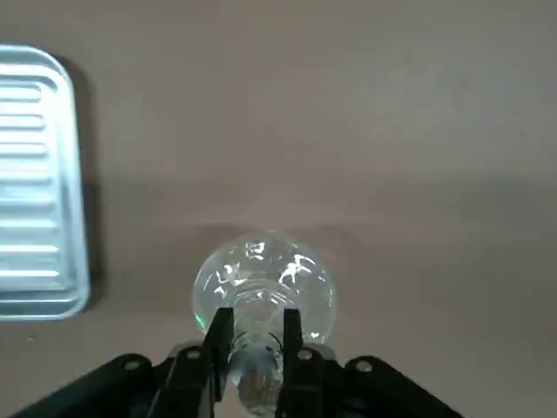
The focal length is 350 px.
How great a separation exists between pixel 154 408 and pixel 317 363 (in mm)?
48

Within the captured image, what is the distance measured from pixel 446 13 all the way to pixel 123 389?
11.82 inches

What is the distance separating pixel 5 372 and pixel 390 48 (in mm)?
404

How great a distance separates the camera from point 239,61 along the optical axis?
0.253 metres

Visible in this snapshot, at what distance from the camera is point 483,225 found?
0.283 metres

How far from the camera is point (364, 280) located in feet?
0.937

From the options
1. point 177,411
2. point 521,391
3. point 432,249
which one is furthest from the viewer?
point 521,391

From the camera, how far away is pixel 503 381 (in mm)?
308

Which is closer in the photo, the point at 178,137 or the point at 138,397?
the point at 138,397

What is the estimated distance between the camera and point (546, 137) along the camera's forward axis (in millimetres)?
273

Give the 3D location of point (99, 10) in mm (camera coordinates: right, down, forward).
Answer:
(-126, -139, 243)

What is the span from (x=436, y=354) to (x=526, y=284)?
97 mm

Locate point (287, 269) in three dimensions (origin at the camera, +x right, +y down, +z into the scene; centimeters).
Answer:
(0.6, 3.8, 21.7)

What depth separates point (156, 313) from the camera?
282 millimetres

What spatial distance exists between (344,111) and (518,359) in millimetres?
269

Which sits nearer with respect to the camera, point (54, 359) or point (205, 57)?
point (205, 57)

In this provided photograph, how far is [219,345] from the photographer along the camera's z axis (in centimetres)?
11.9

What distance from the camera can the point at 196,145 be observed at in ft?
0.858

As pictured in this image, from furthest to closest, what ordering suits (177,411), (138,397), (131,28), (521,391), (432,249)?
(521,391), (432,249), (131,28), (138,397), (177,411)

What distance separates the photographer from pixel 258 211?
0.894 feet

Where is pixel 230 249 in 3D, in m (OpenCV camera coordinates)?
(-0.030, 0.026, 0.217)

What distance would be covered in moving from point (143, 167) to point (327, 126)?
0.470 ft

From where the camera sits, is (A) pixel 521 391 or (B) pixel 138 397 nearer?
(B) pixel 138 397
